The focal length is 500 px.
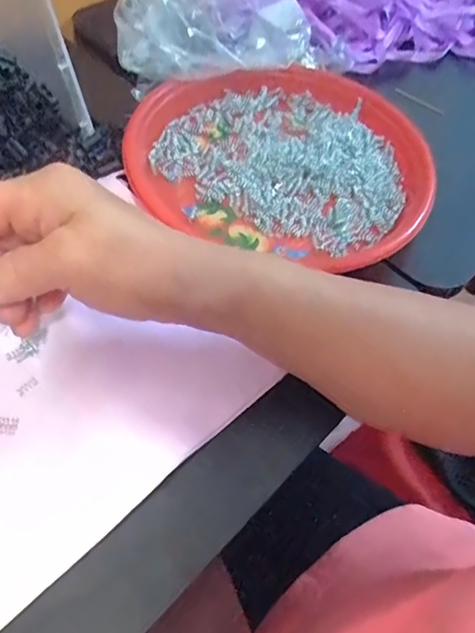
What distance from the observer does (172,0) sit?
1.306 ft

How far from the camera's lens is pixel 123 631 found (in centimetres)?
30.7

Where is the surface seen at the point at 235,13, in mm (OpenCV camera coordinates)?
(-2, -288, 478)

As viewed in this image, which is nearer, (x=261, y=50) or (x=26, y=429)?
(x=26, y=429)

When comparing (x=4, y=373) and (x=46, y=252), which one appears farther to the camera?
(x=4, y=373)

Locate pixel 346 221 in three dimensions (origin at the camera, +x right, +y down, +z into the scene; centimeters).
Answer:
(8.4, -7.3, 38.7)

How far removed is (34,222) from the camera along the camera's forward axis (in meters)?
0.225

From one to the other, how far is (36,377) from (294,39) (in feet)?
1.184

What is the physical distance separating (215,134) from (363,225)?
0.495 feet

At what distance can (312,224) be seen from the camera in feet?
1.250

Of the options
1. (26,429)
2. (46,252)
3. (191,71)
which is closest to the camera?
(46,252)

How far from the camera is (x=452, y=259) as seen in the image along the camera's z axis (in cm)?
141.0

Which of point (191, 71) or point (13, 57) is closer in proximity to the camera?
point (13, 57)

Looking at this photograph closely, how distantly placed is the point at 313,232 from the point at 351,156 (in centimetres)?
8.5

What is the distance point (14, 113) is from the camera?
0.378 metres

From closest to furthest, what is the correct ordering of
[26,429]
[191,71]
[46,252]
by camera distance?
[46,252] → [26,429] → [191,71]

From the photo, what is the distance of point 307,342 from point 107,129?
27.0 cm

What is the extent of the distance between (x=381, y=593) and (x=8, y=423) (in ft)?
0.877

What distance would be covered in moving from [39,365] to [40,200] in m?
0.132

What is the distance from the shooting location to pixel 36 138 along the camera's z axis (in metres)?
0.386

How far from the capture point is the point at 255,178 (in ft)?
1.300

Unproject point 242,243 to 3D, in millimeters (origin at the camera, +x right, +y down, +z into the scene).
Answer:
(4, -54, 373)

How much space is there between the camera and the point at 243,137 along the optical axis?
0.430 metres
